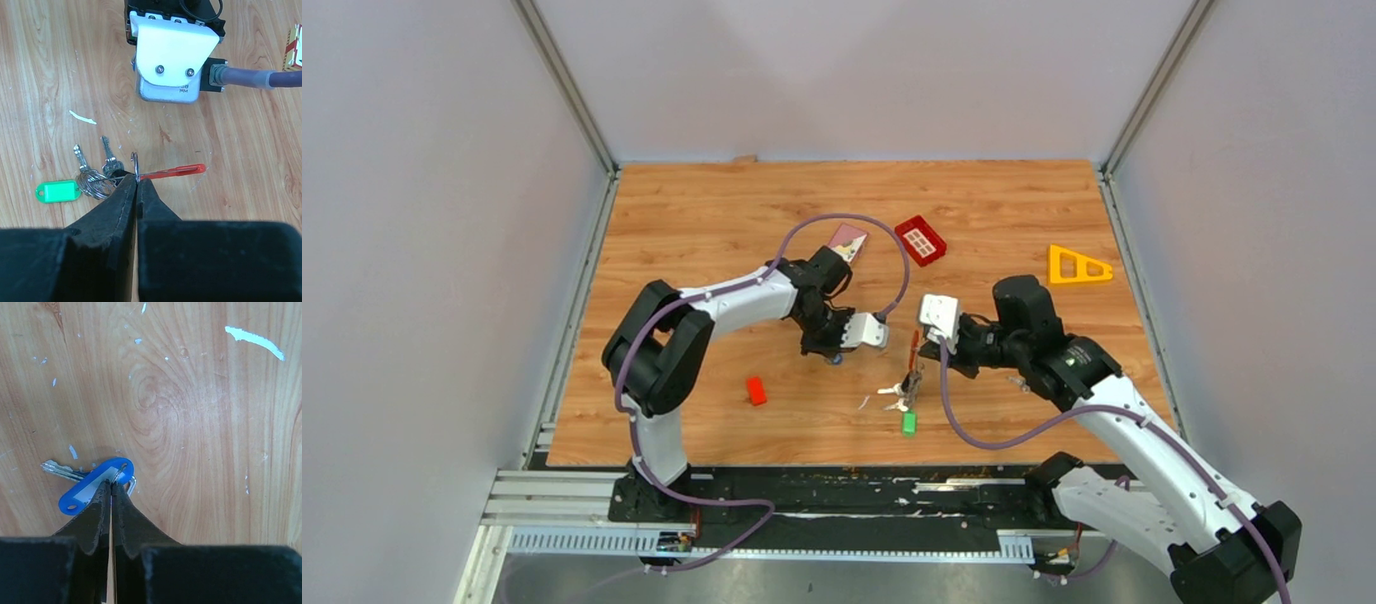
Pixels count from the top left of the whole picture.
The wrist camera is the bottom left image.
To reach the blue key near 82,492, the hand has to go left.
